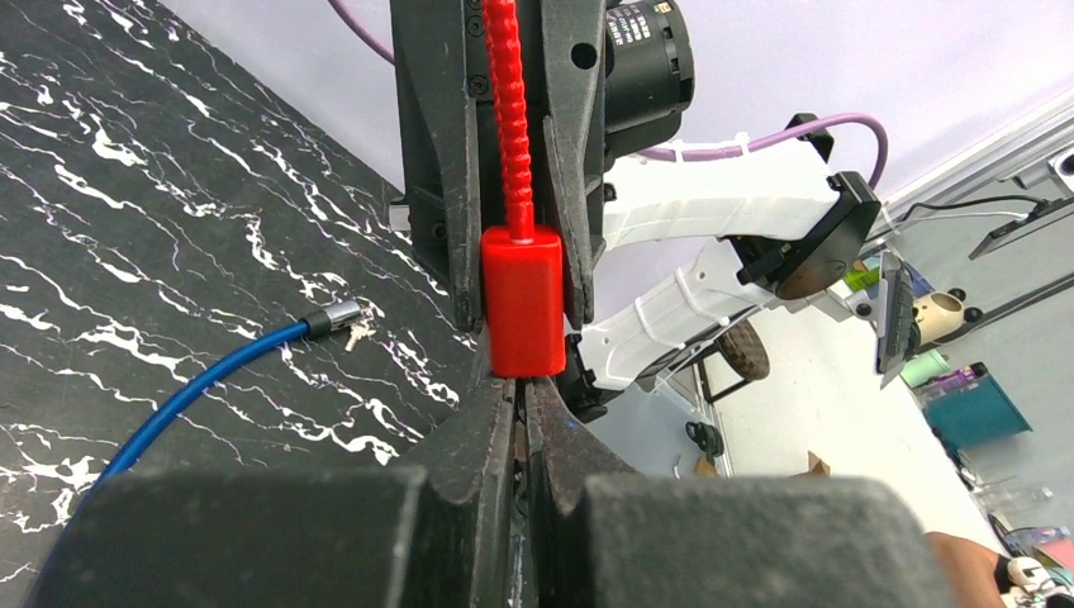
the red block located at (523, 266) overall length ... 0.030 meters
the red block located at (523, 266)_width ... 0.017 meters
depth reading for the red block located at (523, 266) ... 0.117 meters
